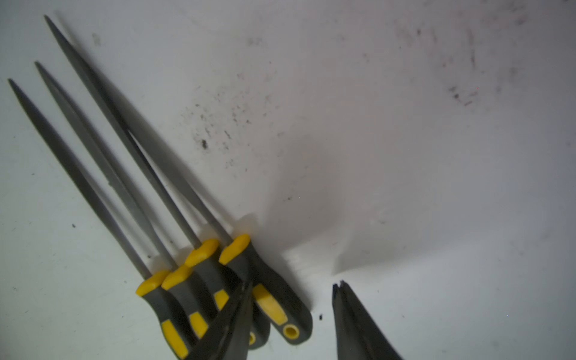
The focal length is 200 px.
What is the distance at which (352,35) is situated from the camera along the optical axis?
8.0 cm

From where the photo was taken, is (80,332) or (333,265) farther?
(80,332)

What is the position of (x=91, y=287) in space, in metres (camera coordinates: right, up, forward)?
(-0.121, -0.062, 0.124)

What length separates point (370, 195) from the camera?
3.72 inches

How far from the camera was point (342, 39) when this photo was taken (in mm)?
81

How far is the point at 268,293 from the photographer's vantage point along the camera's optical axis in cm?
9.5

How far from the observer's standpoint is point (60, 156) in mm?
103

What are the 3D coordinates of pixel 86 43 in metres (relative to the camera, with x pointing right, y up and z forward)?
(-0.090, 0.056, 0.090)

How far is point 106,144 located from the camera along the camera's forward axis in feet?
0.328

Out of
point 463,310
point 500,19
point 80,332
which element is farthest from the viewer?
point 80,332

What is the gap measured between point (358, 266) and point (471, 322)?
0.066 metres

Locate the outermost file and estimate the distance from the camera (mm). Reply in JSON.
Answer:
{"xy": [271, 302], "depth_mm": 94}

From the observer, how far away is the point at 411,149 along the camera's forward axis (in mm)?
88

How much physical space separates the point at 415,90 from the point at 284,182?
6.6 centimetres

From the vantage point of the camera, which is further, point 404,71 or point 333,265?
point 333,265

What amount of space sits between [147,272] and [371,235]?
124mm

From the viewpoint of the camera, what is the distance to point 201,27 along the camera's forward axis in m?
0.085

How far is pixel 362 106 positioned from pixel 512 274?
105 mm
